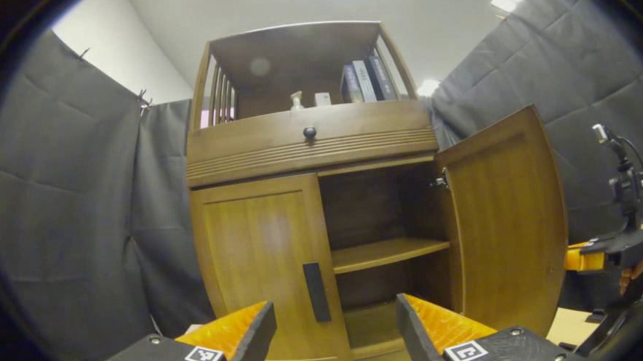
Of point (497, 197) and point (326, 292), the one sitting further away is point (326, 292).
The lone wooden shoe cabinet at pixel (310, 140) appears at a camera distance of 0.489 m.
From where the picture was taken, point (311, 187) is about 0.469 m away.
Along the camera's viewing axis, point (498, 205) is 0.313 m out.
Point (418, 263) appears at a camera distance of 0.695 m.
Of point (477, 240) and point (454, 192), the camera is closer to point (477, 240).
